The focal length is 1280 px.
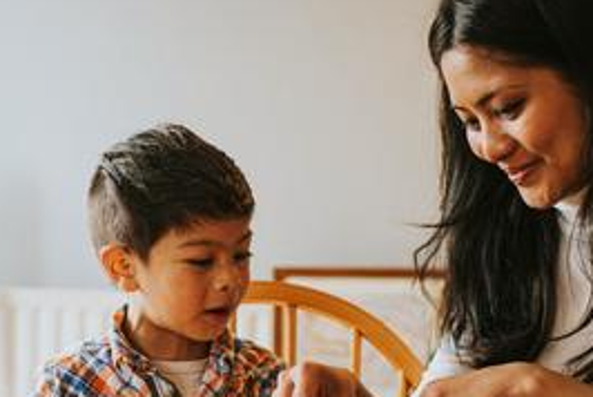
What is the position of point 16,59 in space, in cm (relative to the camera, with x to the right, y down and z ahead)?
(-68, -34, 306)

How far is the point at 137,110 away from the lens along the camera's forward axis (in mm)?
3067

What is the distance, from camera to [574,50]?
1.44 meters

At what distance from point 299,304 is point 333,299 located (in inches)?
1.9

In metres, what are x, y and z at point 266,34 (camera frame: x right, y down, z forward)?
(-0.07, -0.39, 3.09)

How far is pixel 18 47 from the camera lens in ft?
10.0

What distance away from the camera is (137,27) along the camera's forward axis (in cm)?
307

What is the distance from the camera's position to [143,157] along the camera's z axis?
5.48 feet

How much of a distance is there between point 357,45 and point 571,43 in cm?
167

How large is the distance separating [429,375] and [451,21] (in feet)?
1.40

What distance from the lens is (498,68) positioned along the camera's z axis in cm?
145

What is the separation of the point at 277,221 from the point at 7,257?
26.0 inches

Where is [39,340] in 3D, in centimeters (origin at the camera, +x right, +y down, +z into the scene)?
(-59, 33, 290)

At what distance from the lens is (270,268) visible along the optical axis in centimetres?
307

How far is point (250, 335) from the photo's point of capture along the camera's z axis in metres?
2.96

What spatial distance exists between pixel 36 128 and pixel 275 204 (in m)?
0.60

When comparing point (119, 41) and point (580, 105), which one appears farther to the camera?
point (119, 41)

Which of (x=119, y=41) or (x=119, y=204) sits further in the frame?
(x=119, y=41)

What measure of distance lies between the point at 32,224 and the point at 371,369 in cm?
88

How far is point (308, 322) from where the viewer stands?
9.65 feet

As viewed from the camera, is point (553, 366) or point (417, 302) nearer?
point (553, 366)
